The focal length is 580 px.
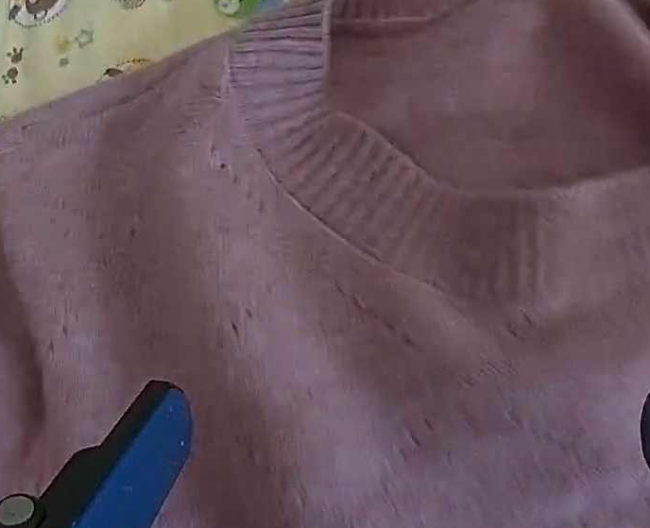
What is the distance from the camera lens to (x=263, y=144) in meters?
0.17

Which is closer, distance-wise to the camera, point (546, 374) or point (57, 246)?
point (546, 374)

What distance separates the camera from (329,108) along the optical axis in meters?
0.17

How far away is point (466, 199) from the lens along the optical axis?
16.0 cm

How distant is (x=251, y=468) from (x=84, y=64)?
149mm

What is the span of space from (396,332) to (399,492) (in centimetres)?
4.3

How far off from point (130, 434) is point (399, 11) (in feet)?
0.50

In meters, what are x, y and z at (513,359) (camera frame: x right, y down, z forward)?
(0.050, 0.026, 0.148)

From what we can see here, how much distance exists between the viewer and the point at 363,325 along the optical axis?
158 mm

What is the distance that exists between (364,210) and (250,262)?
0.04 m

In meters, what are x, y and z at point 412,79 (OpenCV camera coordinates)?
(0.026, -0.057, 0.172)

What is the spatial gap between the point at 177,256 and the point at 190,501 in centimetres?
7.1

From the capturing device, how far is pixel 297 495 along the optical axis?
149 millimetres

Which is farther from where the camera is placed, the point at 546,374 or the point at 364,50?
the point at 364,50

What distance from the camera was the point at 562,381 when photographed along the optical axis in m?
0.14

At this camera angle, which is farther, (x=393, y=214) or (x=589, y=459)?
(x=393, y=214)

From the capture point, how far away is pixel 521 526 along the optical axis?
13.5 cm

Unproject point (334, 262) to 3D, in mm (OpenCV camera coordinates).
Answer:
(3, -1, 163)

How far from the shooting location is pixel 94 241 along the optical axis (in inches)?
6.90

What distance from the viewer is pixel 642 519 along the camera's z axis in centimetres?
13.3

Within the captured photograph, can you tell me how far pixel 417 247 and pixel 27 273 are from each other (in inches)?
4.95
